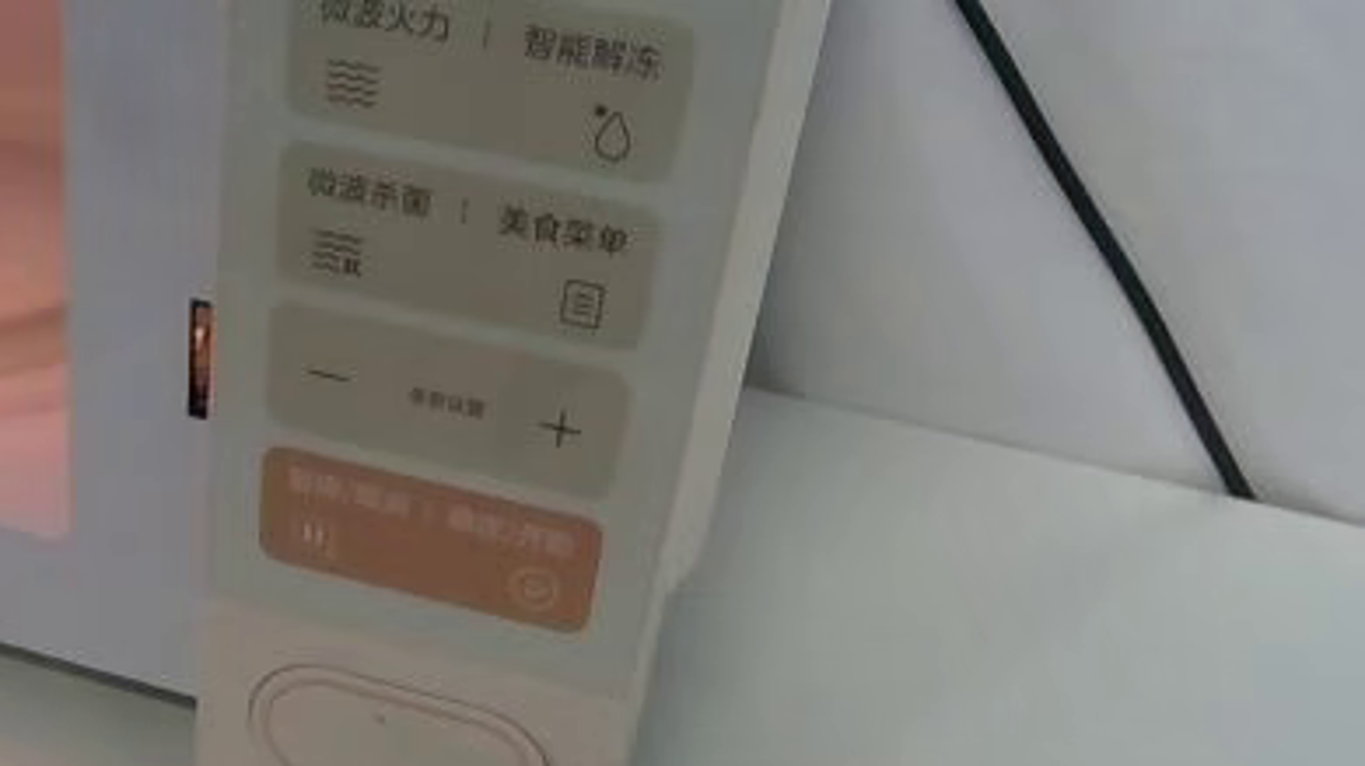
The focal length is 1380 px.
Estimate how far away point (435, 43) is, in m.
0.197
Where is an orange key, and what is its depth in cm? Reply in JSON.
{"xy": [428, 543], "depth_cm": 23.4}
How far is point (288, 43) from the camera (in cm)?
20.3
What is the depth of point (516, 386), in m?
0.218
